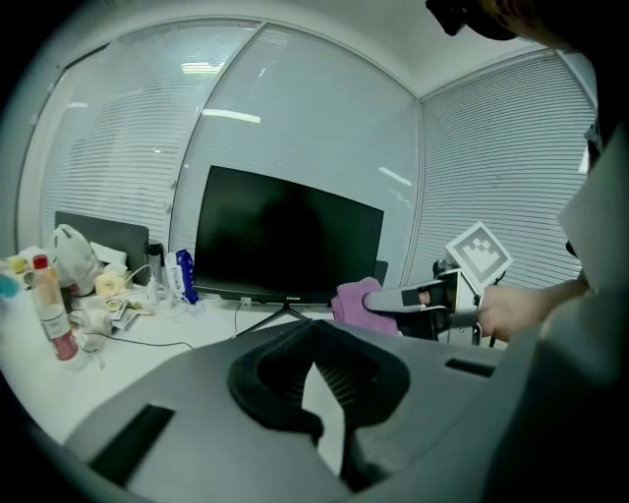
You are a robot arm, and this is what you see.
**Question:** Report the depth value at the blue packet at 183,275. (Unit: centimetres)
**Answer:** 40.6 centimeters.

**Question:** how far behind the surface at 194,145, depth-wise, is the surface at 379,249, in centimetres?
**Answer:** 39.4 centimeters.

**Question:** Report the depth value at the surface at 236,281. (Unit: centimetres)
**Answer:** 39.6 centimeters.

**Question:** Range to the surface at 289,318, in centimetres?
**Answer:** 51.8 centimeters.

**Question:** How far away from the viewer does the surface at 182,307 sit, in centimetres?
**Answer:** 39.5 centimeters.

